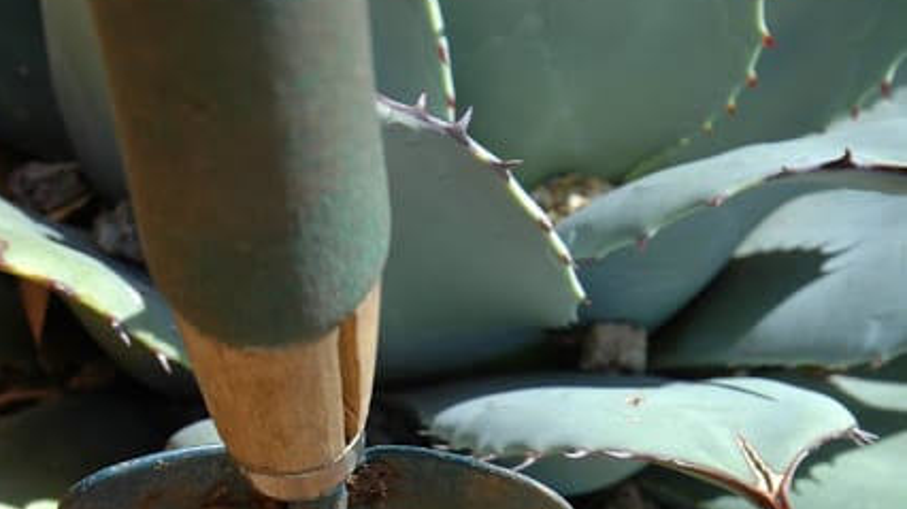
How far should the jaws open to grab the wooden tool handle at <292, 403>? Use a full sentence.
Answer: To grasp the wooden tool handle at <292, 403>, the gripper must open about 3.1 centimeters.
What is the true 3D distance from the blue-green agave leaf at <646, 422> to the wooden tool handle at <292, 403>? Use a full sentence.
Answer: The distance separating the blue-green agave leaf at <646, 422> and the wooden tool handle at <292, 403> is roughly 10.4 centimeters.
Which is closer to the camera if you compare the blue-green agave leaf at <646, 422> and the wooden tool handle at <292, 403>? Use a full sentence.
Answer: Measured from the camera, the closer of the blue-green agave leaf at <646, 422> and the wooden tool handle at <292, 403> is the wooden tool handle.
